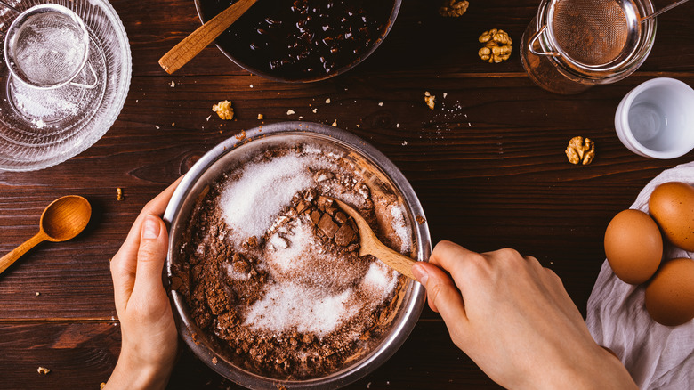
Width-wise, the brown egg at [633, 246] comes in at 4 cm.
